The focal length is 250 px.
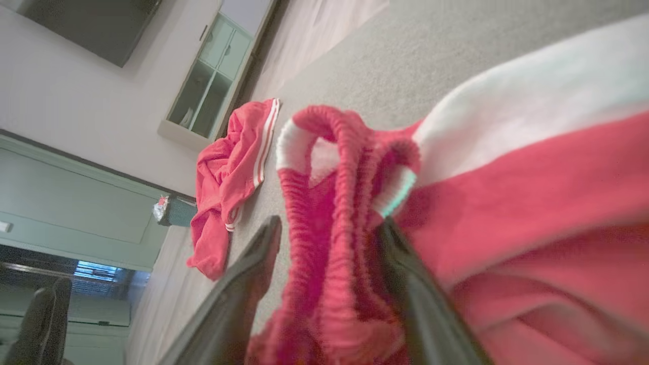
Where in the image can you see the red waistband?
(345,167)

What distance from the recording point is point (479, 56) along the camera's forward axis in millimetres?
133

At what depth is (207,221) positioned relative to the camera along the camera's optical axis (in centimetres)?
33.7

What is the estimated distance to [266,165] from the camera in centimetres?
30.8

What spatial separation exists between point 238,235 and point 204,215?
0.069 metres

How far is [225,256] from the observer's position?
0.309m

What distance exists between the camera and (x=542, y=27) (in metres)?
0.113

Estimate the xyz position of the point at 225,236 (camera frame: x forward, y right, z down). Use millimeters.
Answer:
(324, -129, 45)

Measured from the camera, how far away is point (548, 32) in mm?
110

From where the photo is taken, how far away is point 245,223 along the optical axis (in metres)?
0.299

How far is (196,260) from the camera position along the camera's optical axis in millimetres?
308

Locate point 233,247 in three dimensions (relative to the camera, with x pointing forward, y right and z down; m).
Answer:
(0.305, -0.112, 0.055)
